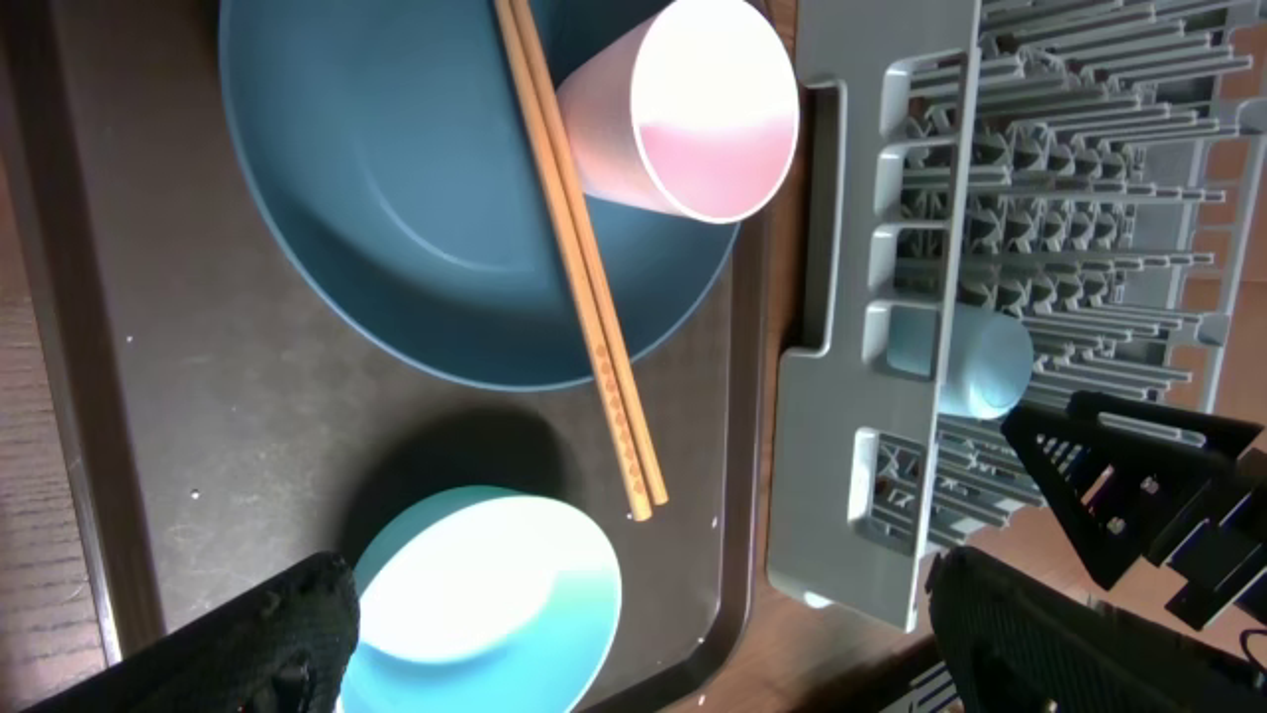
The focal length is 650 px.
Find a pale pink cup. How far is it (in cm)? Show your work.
Position in the image: (680, 105)
Endpoints: (563, 111), (798, 111)
Apparent span = 798 - 563 = 235 px
Real span: about 9.0 cm
Distance from the camera = focal length * real span / apparent span = 650 * 9.0 / 235 = 24.9 cm
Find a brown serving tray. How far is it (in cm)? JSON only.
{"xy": [258, 436], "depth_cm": 23.8}
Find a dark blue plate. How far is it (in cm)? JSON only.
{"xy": [381, 141], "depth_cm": 24.2}
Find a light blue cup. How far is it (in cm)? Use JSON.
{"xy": [517, 666], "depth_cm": 30.2}
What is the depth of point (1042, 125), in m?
0.491
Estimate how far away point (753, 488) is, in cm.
38.3
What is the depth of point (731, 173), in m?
0.246
